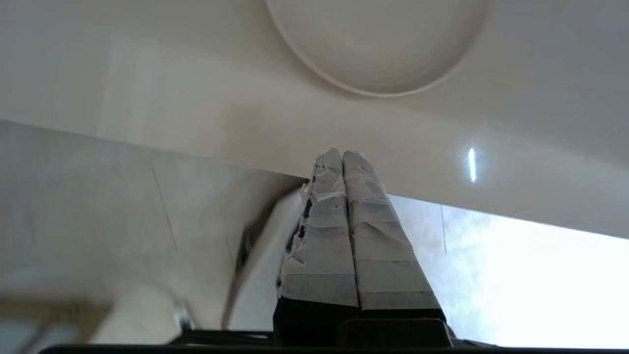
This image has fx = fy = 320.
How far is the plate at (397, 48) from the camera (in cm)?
28.8
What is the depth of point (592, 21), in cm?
33.3
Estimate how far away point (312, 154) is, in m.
0.297
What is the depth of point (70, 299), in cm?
109.1
